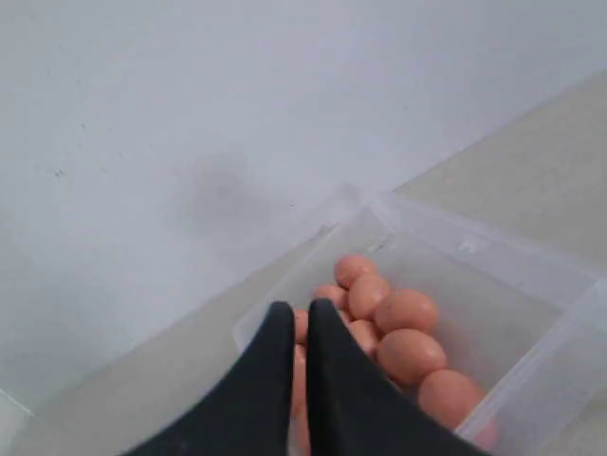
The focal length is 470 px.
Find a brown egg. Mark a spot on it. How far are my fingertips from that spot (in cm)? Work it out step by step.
Where the fingertips would meet: at (300, 332), depth ~ 12.0 cm
Brown egg: at (410, 355), depth ~ 35.8 cm
Ahead = object depth - fingertip depth = 35.8 - 12.0 = 23.8 cm
Right of the fingertips ~ 8.3 cm
Down from the fingertips ~ 8.0 cm
Total distance = sqrt(ahead**2 + right**2 + down**2) = sqrt(23.8**2 + 8.3**2 + 8.0**2) = 26.4 cm
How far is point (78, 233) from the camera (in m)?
0.79
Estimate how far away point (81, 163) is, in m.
0.72
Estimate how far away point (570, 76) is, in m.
0.59
